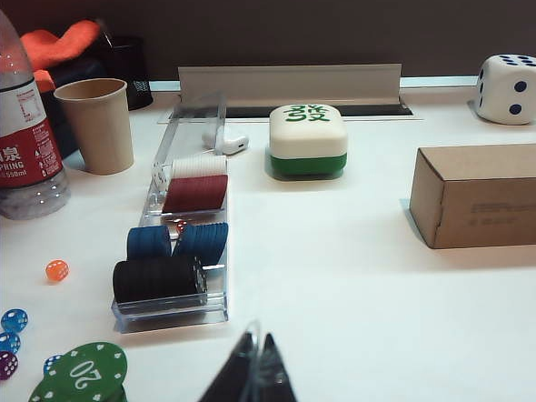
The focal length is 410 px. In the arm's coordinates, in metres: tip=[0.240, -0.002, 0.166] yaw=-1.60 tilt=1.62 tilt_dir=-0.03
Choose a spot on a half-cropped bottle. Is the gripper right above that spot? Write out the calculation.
Half-cropped bottle: pixel (23, 139)
Spot straight below the gripper: below the image
Error right in the image: about -0.237 m
Error up in the image: about 0.275 m
Image right, in the arm's axes = (cos(yaw), sin(yaw)) = (cos(-1.60), sin(-1.60)) = (-0.029, -1.000)
Image up, in the arm's axes = (-sin(yaw), cos(yaw)) = (1.000, -0.029)
Move = error right * image right + error up * image up = -0.237 * (-0.029, -1.000) + 0.275 * (1.000, -0.029) = (0.282, 0.229) m
New position = tip + move = (0.240, -0.002) + (0.282, 0.229) = (0.522, 0.227) m
Distance to move = sqrt(0.282^2 + 0.229^2) = 0.363 m
Lined up (within 0.02 m)? 0.363 >= 0.02, so no
